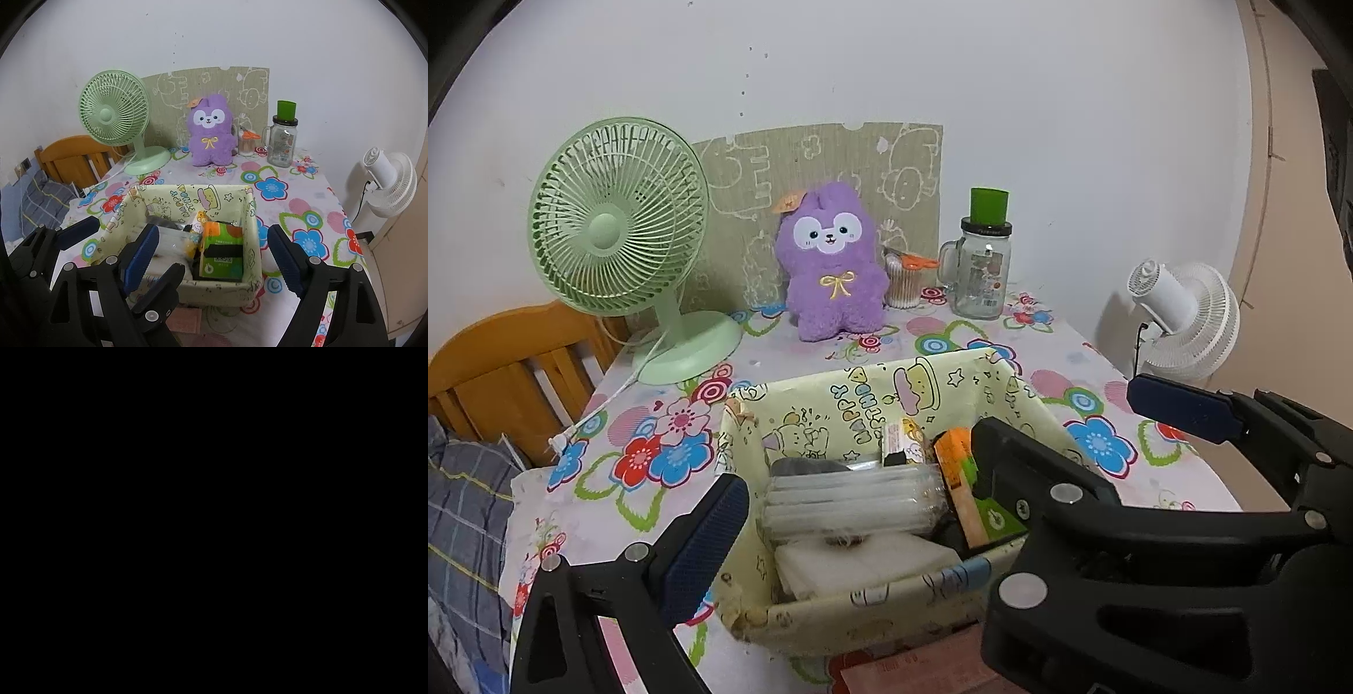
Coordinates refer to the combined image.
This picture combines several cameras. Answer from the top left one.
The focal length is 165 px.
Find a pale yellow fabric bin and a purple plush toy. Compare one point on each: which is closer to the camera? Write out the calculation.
Pale yellow fabric bin: at (251, 213), depth: about 19.5 cm
Purple plush toy: at (211, 133), depth: about 43.7 cm
Compare the depths: 19.5 < 43.7
Closer: pale yellow fabric bin
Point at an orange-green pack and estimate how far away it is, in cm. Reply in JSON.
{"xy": [224, 251], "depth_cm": 18.9}
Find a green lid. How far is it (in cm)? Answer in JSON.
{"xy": [286, 110], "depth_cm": 36.0}
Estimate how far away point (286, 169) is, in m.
0.44
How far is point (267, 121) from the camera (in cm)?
50.6
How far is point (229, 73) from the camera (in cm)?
42.8
